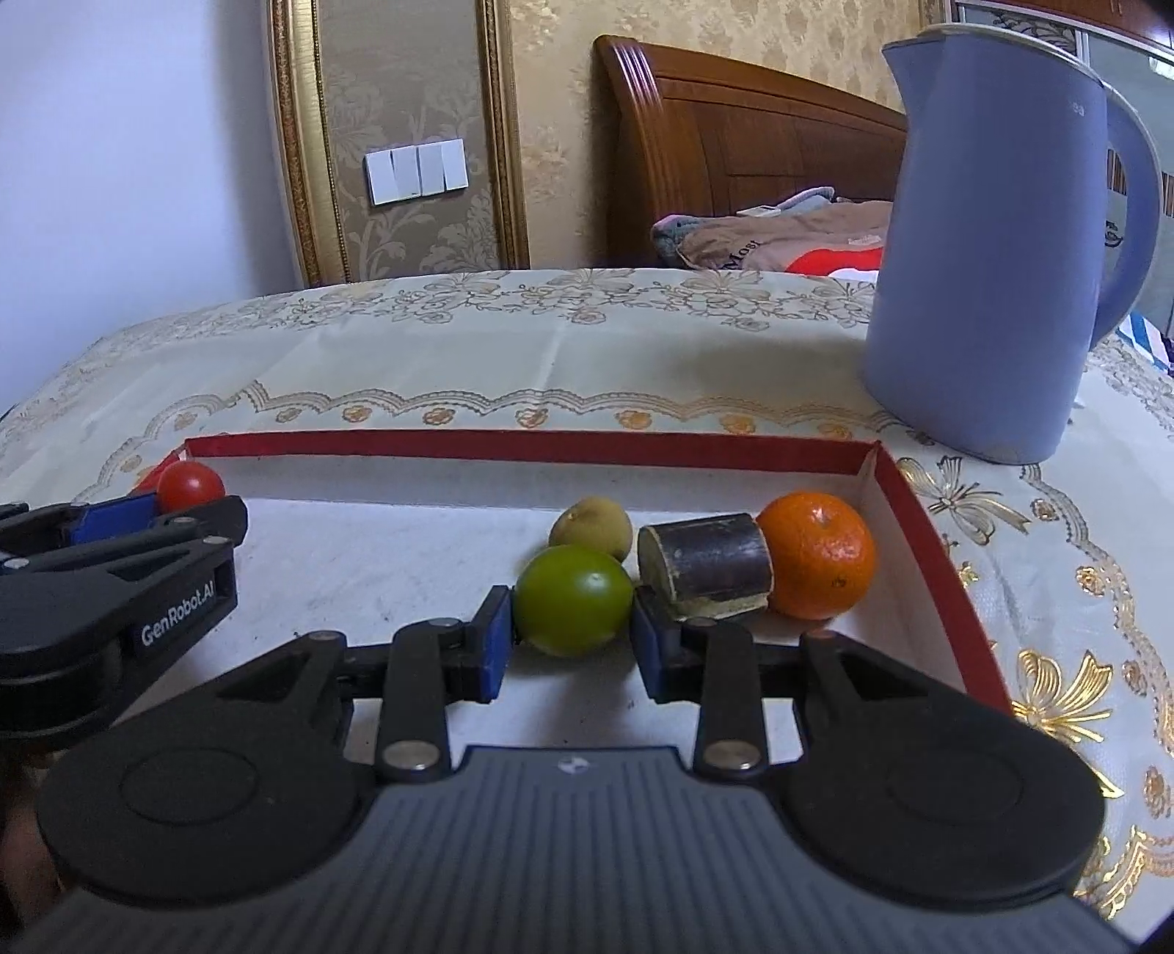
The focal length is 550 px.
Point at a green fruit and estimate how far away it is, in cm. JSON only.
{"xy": [572, 594], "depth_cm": 13.2}
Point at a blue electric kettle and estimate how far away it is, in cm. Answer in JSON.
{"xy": [992, 306], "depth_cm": 20.9}
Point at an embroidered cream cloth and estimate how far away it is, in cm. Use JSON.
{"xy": [715, 326], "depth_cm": 38.3}
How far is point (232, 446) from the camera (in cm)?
22.2
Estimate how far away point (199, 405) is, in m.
0.34
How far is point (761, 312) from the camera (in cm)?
40.8
